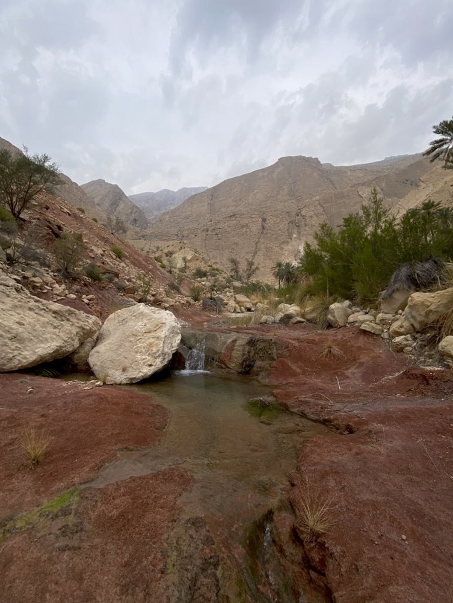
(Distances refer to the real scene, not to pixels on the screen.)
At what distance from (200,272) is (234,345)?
25.8m

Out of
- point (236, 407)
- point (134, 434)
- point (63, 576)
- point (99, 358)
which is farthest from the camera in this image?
point (99, 358)

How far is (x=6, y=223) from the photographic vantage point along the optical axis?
10.8 m

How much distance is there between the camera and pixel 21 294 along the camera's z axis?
6754mm

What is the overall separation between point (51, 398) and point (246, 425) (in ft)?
10.5

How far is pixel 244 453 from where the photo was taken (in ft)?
11.8

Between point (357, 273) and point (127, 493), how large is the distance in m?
9.60

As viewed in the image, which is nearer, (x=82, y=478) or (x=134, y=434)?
(x=82, y=478)

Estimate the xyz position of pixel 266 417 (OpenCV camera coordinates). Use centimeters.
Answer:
(68, 196, 485)

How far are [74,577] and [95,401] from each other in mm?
3076

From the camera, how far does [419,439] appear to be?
345 cm

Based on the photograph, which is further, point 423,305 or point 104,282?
point 104,282

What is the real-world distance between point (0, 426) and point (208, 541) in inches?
121

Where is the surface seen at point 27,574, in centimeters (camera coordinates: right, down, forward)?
(-122, 168, 177)

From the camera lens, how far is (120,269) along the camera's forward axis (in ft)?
55.9

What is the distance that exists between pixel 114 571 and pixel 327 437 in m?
2.98

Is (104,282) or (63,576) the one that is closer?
(63,576)

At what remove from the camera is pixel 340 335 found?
8093mm

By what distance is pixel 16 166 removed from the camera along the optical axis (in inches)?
493

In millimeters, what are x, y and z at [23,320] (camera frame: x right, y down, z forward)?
(-4339, 411, 6096)

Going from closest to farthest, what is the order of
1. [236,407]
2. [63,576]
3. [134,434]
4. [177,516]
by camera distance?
1. [63,576]
2. [177,516]
3. [134,434]
4. [236,407]

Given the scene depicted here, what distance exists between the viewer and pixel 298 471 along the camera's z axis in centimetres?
315

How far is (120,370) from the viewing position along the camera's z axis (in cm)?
644
